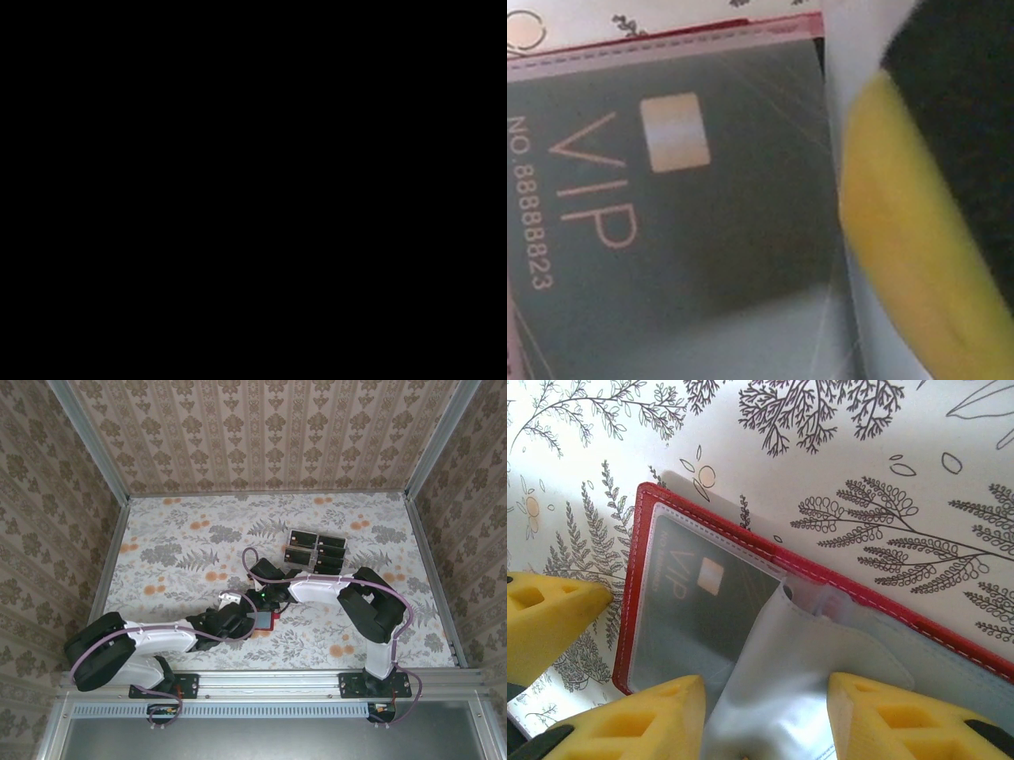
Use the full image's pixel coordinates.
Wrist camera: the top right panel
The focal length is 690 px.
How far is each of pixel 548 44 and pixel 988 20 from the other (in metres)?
0.086

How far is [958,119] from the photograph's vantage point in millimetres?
43

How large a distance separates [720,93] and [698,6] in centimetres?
2.1

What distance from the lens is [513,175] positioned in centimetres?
9.4

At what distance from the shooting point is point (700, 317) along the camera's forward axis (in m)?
0.094

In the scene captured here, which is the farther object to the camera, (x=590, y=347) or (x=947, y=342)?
(x=590, y=347)

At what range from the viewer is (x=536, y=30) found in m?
0.111

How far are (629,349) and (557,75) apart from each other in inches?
1.61

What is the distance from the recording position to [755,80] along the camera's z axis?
0.105 meters

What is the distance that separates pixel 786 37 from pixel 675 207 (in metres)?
0.031

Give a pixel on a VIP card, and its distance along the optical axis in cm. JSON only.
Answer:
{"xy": [679, 359], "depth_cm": 9.3}

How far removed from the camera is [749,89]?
105 mm

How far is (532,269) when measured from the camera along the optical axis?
9.2 centimetres

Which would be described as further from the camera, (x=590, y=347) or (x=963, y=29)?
(x=590, y=347)

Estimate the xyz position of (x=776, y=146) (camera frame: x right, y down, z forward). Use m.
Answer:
(0.002, -0.006, 0.103)

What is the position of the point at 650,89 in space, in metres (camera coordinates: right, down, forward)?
(-0.016, -0.015, 0.102)

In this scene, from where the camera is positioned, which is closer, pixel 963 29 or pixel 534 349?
pixel 963 29

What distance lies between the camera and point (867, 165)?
0.162 ft
